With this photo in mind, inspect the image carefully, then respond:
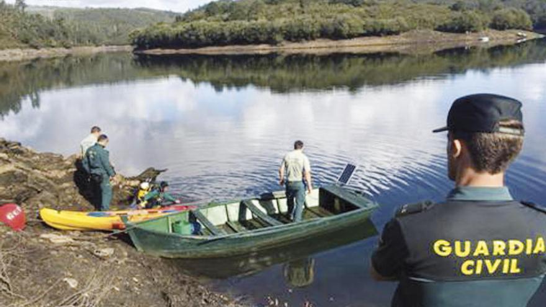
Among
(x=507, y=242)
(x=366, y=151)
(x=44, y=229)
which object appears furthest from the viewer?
(x=366, y=151)

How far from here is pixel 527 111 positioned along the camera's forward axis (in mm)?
30016

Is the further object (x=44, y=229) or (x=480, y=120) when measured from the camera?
(x=44, y=229)

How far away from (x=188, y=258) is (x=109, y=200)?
3.65 metres

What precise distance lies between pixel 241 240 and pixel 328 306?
10.3ft

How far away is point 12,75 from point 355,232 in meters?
71.0

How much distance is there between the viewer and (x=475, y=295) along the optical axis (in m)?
2.70

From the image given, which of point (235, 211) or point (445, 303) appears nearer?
point (445, 303)

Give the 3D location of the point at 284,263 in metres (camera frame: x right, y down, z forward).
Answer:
(0.30, 2.85, 12.91)

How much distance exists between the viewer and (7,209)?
11758mm

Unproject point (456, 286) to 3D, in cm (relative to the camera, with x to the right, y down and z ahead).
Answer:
(99, 72, 268)

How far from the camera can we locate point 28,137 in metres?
29.3

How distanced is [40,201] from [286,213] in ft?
24.4

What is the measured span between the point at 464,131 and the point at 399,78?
50.3m

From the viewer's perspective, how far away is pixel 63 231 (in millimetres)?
12836

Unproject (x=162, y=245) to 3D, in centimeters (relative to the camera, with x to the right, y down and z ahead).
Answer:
(-268, 225, 1212)

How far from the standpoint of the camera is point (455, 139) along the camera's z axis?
9.07 feet

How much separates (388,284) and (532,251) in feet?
29.0

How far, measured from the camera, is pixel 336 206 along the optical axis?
1556cm

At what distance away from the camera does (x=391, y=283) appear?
1106 cm

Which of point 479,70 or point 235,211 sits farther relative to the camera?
point 479,70

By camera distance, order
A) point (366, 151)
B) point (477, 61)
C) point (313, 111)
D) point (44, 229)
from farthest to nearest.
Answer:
point (477, 61) > point (313, 111) > point (366, 151) > point (44, 229)

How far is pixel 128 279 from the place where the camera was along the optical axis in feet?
33.5
